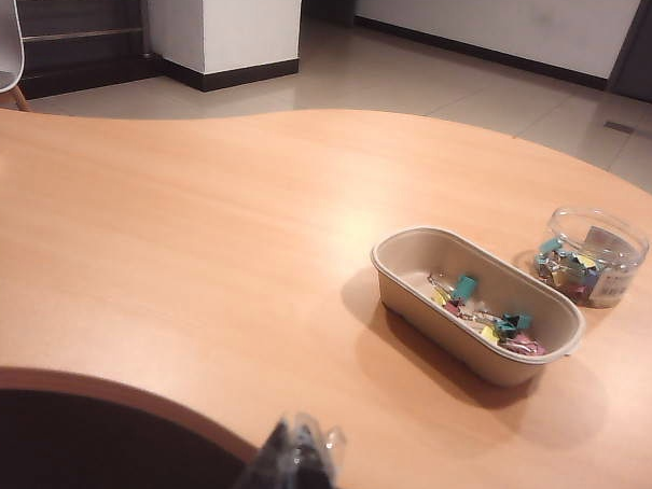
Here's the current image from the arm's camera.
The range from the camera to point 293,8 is 370.6 cm.
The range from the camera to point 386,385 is 38.7 cm.
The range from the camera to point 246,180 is 65.5 cm.
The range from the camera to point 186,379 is 37.0 cm.
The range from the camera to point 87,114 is 286.9 cm.
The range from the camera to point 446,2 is 541.4 cm.
